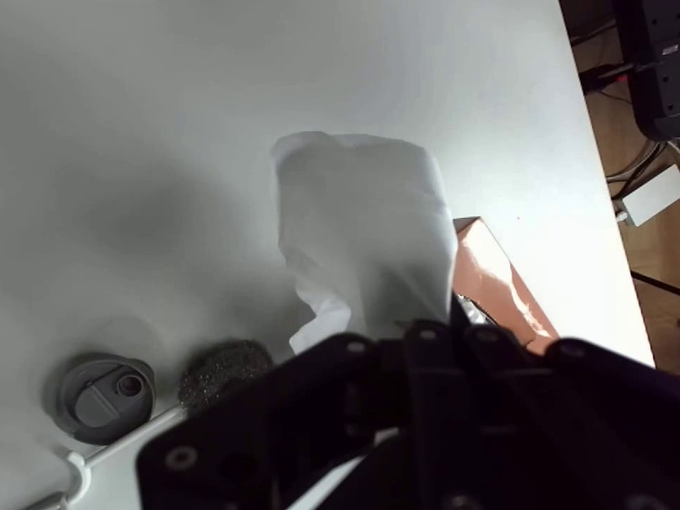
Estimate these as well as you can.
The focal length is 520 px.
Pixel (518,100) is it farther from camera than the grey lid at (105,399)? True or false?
True
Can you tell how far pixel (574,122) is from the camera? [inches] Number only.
22.5
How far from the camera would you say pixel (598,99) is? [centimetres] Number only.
140.1
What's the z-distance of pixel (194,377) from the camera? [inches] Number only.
18.4
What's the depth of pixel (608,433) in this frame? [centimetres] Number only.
8.7
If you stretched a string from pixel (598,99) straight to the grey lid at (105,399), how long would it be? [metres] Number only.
1.406
